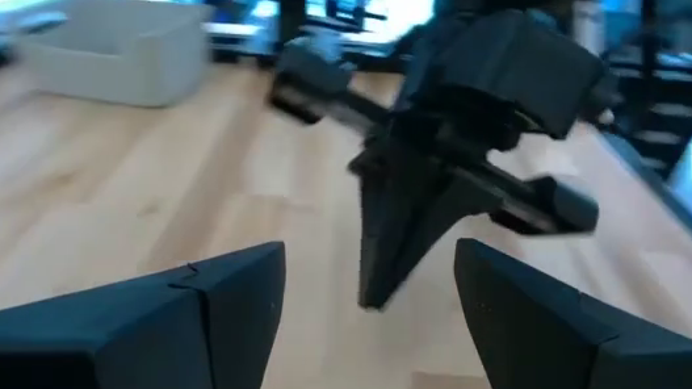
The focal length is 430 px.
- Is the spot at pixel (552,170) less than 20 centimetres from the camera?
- no
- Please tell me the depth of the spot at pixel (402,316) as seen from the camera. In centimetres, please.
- 26.0 centimetres, roughly.
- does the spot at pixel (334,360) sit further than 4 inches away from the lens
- yes
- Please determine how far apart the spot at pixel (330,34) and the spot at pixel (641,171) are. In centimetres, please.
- I'd say 42.6 centimetres.
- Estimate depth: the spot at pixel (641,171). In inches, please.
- I'd estimate 16.5 inches.
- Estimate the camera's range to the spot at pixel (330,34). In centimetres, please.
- Its depth is about 62.0 centimetres.
